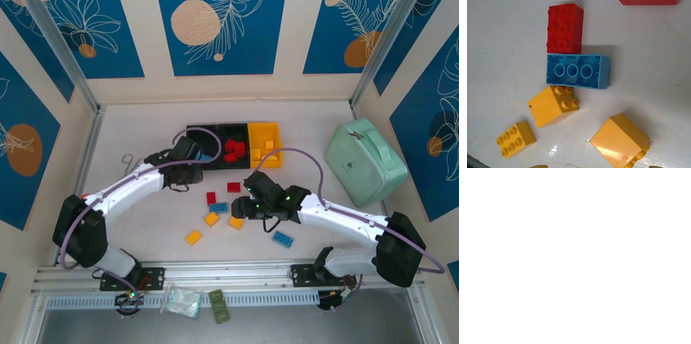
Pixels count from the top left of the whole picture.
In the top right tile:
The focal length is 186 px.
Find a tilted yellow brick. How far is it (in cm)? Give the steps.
Pixel: (620, 141)
Opposite edges: (603, 124), (638, 159)
Size in pixels = sqrt((638 - 603)**2 + (159 - 124)**2) = 49 px
Actual size ~ 4.2 cm
Distance = focal length * actual size / size in pixels = 186 * 4.2 / 49 = 15.9 cm
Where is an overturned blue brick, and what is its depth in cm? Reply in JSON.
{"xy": [577, 70], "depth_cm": 18.4}
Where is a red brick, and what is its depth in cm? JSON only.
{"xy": [565, 27], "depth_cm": 18.3}
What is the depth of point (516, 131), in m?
0.234
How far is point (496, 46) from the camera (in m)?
0.265
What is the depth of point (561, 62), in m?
0.192
